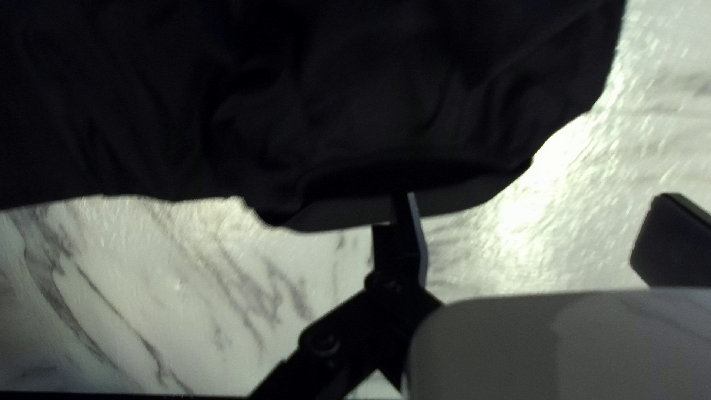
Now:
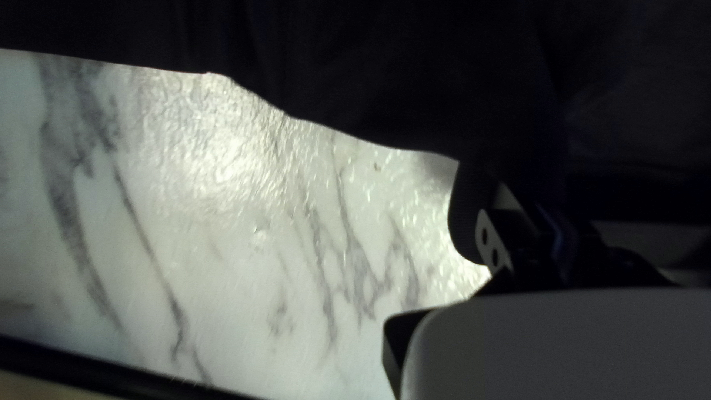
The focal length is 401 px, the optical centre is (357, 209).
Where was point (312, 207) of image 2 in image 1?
[208, 261]
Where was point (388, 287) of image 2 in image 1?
[280, 299]
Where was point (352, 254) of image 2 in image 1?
[246, 284]
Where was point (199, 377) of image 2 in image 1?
[183, 390]
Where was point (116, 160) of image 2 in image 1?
[76, 261]
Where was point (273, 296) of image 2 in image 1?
[208, 323]
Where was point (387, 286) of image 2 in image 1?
[279, 298]
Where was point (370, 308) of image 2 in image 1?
[275, 316]
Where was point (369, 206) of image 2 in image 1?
[243, 252]
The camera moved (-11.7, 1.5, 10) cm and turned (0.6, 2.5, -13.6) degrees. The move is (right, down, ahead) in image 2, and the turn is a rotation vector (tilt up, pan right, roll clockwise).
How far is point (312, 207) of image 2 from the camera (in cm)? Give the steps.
Match in image 1: (208, 261)
Lens distortion: small
Without the rotation = (208, 261) rotated by (-0.6, -2.5, 13.6) degrees = (179, 227)
Disparity in x = 179 − 312 = -133 px
Pixels from centre = 179 − 357 = -178 px
Depth = (focal length × move right − pixels from centre × move ahead) ÷ disparity = (401 × (-11.7) − (-178) × 10) ÷ (-133) = (-4691.7 − (-1780)) ÷ (-133) = -2911.7 ÷ (-133) = 21.9 cm
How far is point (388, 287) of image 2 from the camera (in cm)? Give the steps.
Match in image 1: (280, 299)
Lens distortion: small
Without the rotation = (280, 299) rotated by (-0.6, -2.5, 13.6) degrees = (242, 281)
Disparity in x = 242 − 388 = -146 px
Pixels from centre = 242 − 357 = -115 px
Depth = (focal length × move right − pixels from centre × move ahead) ÷ disparity = (401 × (-11.7) − (-115) × 10) ÷ (-146) = (-4691.7 − (-1150)) ÷ (-146) = -3541.7 ÷ (-146) = 24.3 cm
